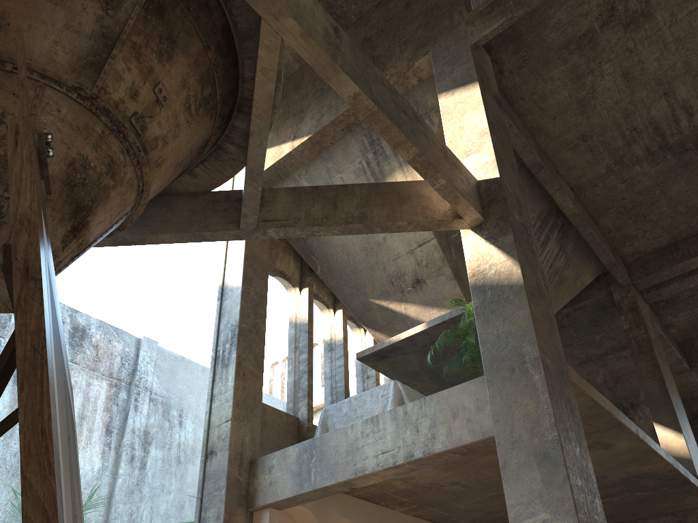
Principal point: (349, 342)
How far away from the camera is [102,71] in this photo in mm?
4497

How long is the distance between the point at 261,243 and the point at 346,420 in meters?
3.88

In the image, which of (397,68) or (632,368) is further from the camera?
(632,368)

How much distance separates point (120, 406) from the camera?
4889cm

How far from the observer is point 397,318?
34.5ft

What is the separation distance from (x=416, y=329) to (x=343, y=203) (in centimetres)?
333

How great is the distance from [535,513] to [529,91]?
723cm

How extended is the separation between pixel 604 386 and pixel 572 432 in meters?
12.9

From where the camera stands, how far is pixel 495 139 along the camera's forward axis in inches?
293

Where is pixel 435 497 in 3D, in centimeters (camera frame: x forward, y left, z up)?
(977, -142, -253)

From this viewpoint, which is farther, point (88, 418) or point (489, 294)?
point (88, 418)

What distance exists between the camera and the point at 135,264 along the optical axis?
2575 centimetres

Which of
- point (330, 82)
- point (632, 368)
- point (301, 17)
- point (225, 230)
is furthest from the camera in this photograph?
point (632, 368)

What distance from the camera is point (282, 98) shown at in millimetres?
11550

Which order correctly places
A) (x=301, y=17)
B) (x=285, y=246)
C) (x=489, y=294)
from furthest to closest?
(x=285, y=246) > (x=489, y=294) > (x=301, y=17)

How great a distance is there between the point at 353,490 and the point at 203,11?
6.76 m

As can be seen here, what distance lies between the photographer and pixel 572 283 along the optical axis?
1303 centimetres

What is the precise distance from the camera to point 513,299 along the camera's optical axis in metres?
6.20

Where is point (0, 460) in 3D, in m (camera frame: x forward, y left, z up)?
(41.75, 24.30, -8.20)

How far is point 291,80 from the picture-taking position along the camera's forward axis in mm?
11594

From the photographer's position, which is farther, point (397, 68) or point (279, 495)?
point (397, 68)

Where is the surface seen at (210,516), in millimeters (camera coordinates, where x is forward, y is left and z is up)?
(8057, 1857, -2344)

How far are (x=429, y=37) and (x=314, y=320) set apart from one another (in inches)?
2145
